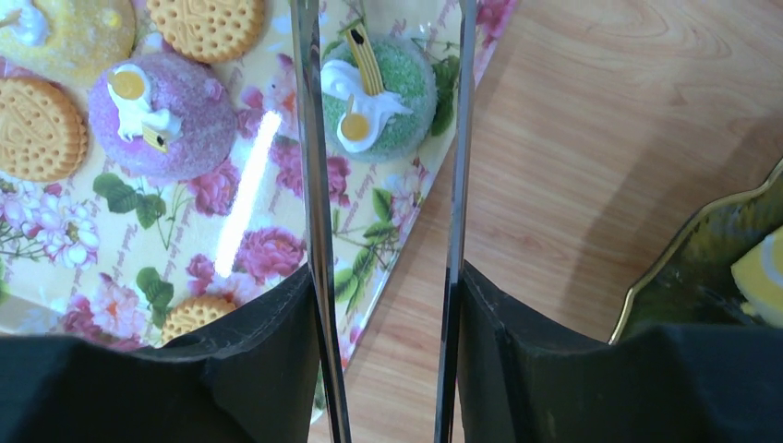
[request] Name the object, the purple cake at [186, 91] or the floral tray at [123, 244], that is farther from the gripper's fingertips.
[A] the purple cake
[B] the floral tray
[reply] [B] the floral tray
[request] right or left: the yellow cake at [66, 37] position relative to gripper in the photo?
[A] left
[B] right
[reply] [A] left
[request] The direction from the yellow cake at [66, 37] to the floral tray at [123, 244] in the image: down or up?
[A] down
[B] up
[reply] [A] down
